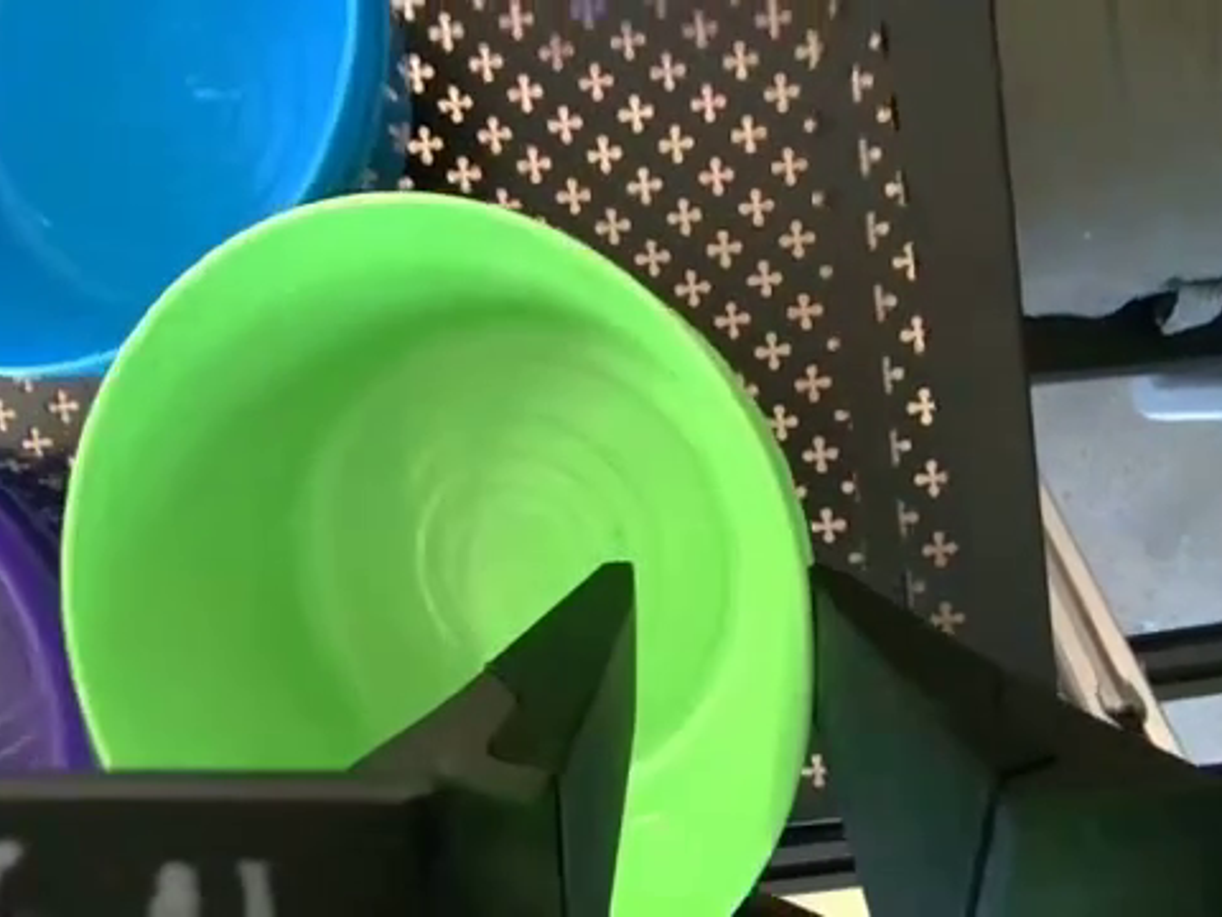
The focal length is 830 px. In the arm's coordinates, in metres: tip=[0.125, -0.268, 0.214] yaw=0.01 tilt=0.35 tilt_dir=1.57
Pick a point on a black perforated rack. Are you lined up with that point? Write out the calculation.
Black perforated rack: at (841, 306)
Where the gripper would land: (700, 548)
Offset right in the image ≈ 0.033 m
Offset up in the image ≈ 0.055 m
Image right, in the arm's axes = (cos(yaw), sin(yaw)) = (cos(0.01), sin(0.01)) = (1.000, 0.010)
Image up, in the arm's axes = (-sin(yaw), cos(yaw)) = (-0.010, 1.000)
Move = offset right × image right + offset up × image up = 0.033 × (1.000, 0.010) + 0.055 × (-0.010, 1.000) = (0.032, 0.055) m
Target = tip + move = (0.125, -0.268) + (0.032, 0.055) = (0.157, -0.213) m
Length of the move = √(0.032² + 0.055²) = 0.064 m
Lined up (within 0.02 m)? 0.064 ≥ 0.02, so no
